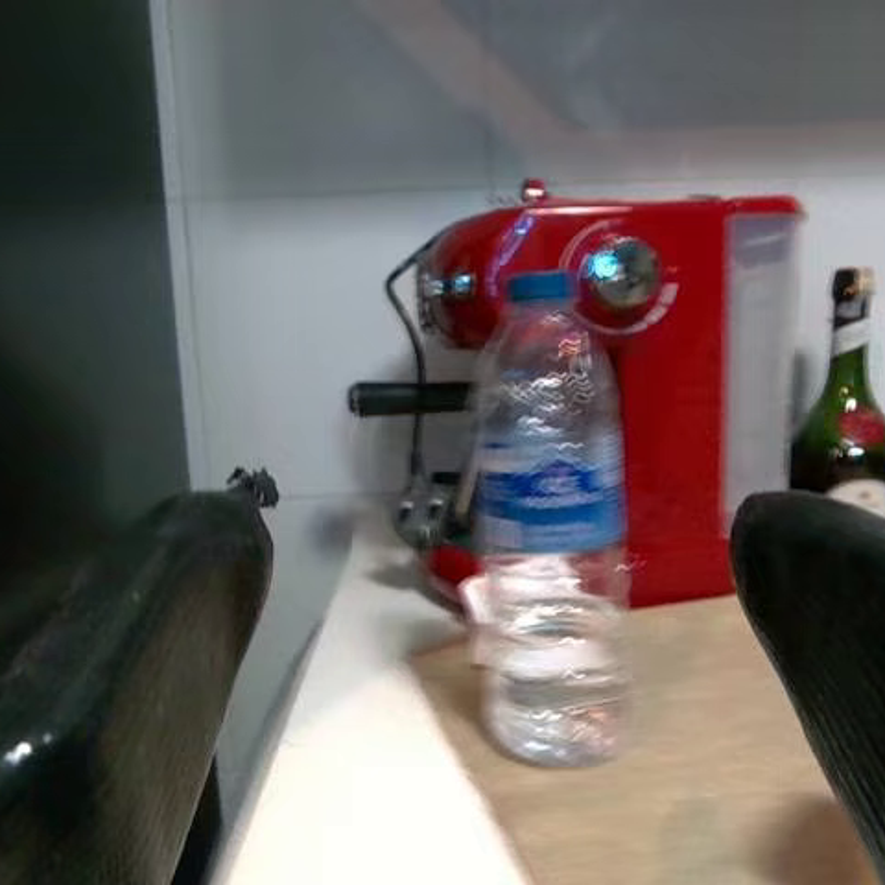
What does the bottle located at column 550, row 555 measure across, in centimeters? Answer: 6.2
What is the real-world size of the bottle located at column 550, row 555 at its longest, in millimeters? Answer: 207
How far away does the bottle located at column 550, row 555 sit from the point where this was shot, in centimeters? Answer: 31.0
